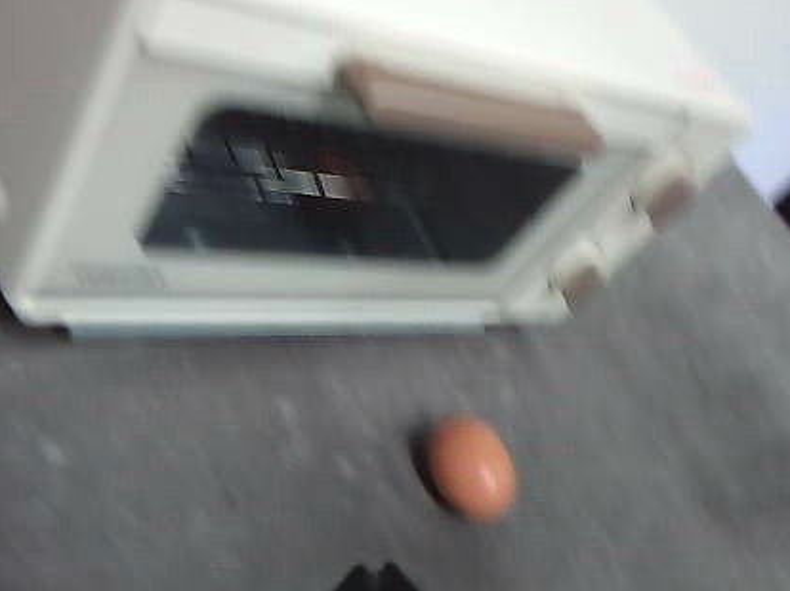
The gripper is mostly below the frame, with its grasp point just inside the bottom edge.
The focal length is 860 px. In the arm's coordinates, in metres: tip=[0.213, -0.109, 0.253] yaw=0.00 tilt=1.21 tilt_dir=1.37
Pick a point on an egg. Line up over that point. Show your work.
Egg: at (470, 466)
Spot straight below the gripper: below the image
Gap right in the image ≈ 0.159 m
Gap up in the image ≈ 0.234 m
Image right, in the arm's axes = (cos(yaw), sin(yaw)) = (cos(0.00), sin(0.00)) = (1.000, 0.000)
Image up, in the arm's axes = (-sin(yaw), cos(yaw)) = (0.000, 1.000)
Move = gap right * image right + gap up * image up = 0.159 * (1.000, 0.000) + 0.234 * (0.000, 1.000) = (0.159, 0.234) m
Goal = tip + move = (0.213, -0.109) + (0.159, 0.234) = (0.372, 0.125) m
Distance to move = sqrt(0.159^2 + 0.234^2) = 0.283 m
Lined up already (within 0.02 m)? 0.283 >= 0.02, so no
